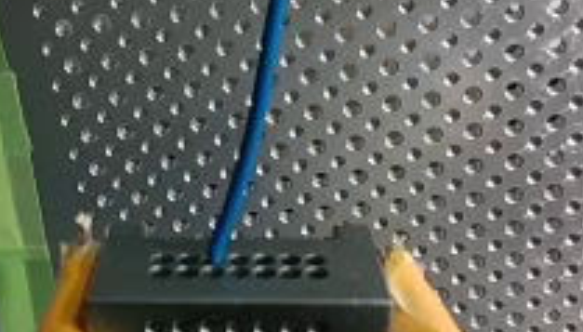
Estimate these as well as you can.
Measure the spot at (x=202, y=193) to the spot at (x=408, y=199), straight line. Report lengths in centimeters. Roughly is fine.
11 centimeters
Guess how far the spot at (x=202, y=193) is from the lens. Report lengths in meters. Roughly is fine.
0.46 meters
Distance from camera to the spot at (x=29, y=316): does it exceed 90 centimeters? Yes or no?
no
